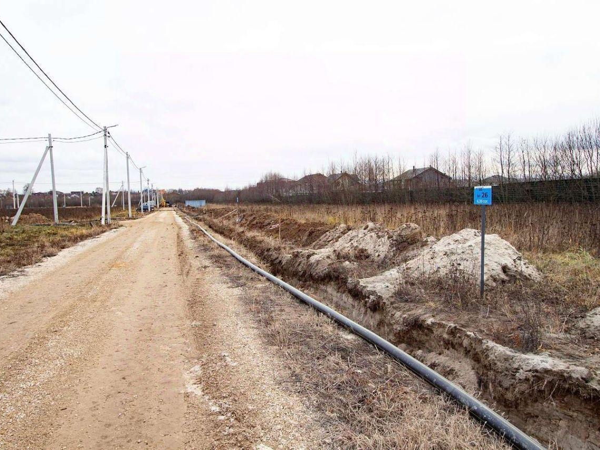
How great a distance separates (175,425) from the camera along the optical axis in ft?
9.17

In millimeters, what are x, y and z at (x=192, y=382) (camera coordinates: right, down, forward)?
(-1034, 1517, 3455)

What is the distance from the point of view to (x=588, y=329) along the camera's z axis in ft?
12.6

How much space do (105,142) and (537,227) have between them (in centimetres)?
2883

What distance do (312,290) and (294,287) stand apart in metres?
0.45

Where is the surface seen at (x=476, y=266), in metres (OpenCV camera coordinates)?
(2.77, 0.65, 5.73)

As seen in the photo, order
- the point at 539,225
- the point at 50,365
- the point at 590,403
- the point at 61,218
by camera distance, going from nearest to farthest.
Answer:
the point at 590,403 < the point at 50,365 < the point at 539,225 < the point at 61,218

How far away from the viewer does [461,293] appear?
16.4ft

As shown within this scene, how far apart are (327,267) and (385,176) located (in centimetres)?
1569

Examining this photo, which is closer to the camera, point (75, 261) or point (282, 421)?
point (282, 421)

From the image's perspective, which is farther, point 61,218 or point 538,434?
point 61,218

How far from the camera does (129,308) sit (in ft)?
18.9

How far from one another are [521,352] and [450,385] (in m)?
0.85

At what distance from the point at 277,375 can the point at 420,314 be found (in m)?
2.12

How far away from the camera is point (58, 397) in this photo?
3135 mm

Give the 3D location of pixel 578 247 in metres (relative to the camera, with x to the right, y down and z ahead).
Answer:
(5.54, 0.44, 7.33)

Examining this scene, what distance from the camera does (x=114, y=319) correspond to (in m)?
5.18

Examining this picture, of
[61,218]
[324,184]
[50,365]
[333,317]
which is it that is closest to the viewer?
[50,365]

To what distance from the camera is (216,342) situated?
442 cm

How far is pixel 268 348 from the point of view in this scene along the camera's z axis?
425cm

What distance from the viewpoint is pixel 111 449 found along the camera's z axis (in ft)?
8.26

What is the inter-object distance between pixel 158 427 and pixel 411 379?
2282 mm

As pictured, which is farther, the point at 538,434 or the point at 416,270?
the point at 416,270
